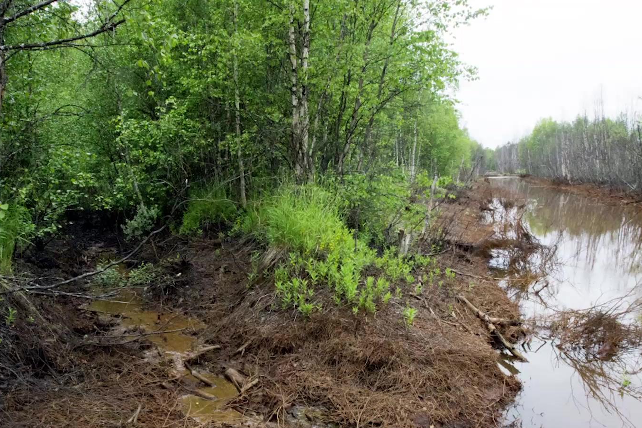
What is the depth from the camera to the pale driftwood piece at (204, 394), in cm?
509.0
